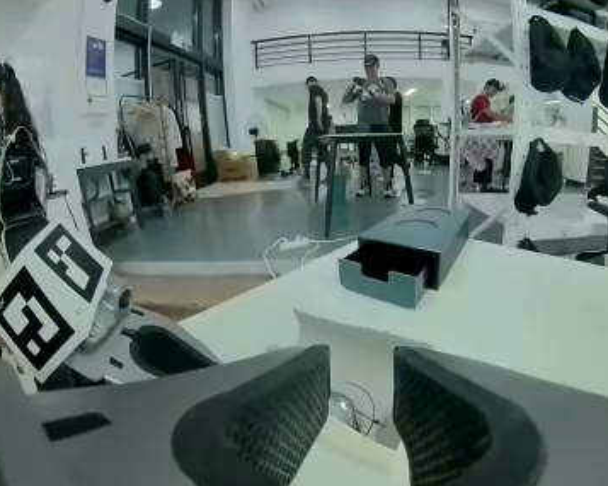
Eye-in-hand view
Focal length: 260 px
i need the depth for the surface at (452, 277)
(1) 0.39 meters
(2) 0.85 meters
1

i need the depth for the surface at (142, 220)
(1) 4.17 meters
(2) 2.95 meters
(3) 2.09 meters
2

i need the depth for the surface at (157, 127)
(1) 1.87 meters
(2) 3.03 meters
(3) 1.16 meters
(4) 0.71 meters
2

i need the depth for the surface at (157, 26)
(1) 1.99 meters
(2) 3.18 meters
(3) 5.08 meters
2

